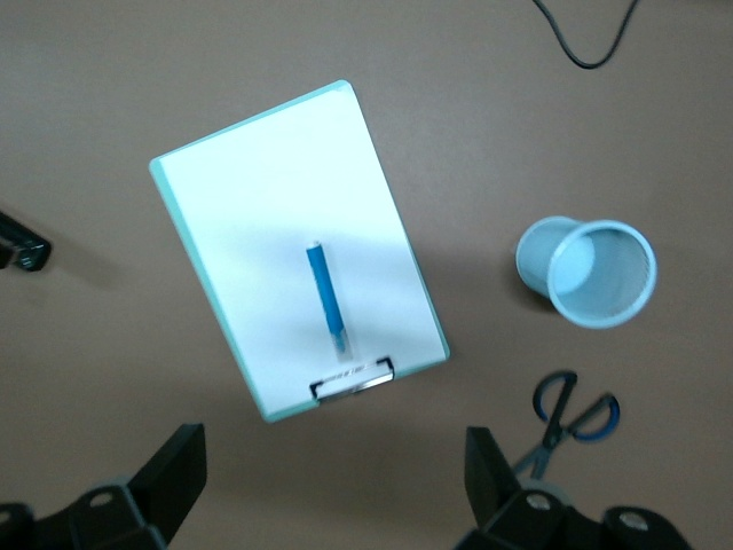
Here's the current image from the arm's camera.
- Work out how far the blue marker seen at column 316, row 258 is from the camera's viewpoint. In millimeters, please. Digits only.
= 453
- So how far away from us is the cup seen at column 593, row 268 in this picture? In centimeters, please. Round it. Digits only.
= 44
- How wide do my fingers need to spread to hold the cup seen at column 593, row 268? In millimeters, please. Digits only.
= 118
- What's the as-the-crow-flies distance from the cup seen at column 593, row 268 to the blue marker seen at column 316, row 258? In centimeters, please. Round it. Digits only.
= 28
